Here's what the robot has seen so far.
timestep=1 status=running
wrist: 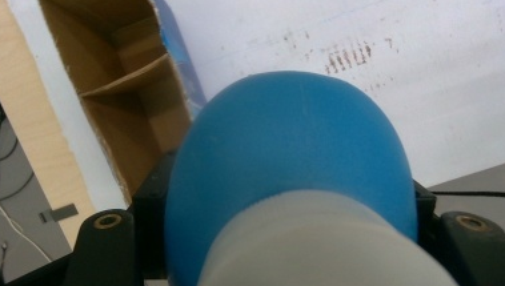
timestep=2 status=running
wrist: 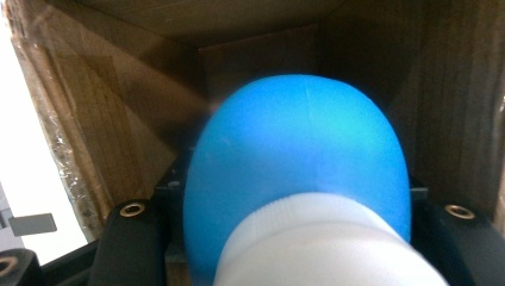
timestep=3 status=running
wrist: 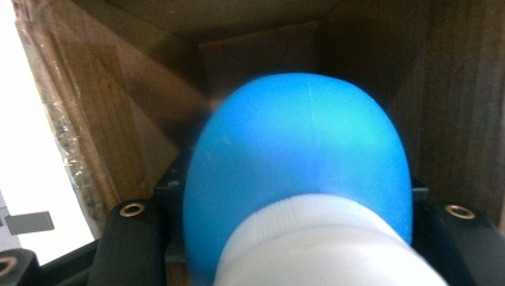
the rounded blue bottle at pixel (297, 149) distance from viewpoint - 0.065 m.
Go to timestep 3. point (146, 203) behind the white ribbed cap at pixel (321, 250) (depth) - 0.028 m.
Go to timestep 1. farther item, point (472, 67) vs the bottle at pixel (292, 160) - Point (472, 67).
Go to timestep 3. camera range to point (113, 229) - 0.063 m.
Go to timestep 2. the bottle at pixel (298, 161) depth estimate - 0.066 m.
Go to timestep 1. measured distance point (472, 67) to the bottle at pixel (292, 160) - 0.544 m.
